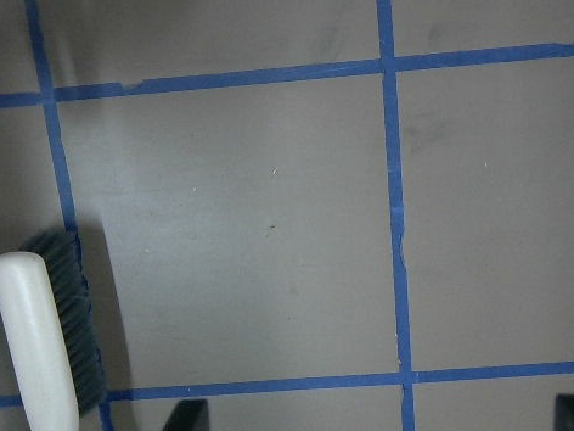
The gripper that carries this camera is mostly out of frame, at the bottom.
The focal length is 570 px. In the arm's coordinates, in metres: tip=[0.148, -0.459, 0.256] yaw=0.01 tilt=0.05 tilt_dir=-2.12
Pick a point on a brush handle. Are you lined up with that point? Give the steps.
Brush handle: at (21, 279)
Spot straight below the gripper: (366, 232)
Offset right in the picture ≈ -0.229 m
Offset up in the picture ≈ -0.016 m
Picture right, in the arm's axes = (cos(yaw), sin(yaw)) = (cos(0.01), sin(0.01)) = (1.000, 0.010)
Picture up, in the arm's axes = (-sin(yaw), cos(yaw)) = (-0.010, 1.000)
Move = offset right × picture right + offset up × picture up = -0.229 × (1.000, 0.010) + (-0.016) × (-0.010, 1.000) = (-0.229, -0.018) m
Target = tip + move = (0.148, -0.459) + (-0.229, -0.018) = (-0.081, -0.477) m
Distance to move = √((-0.229)² + (-0.018)²) = 0.230 m
Lined up (within 0.02 m)? 0.230 ≥ 0.02, so no
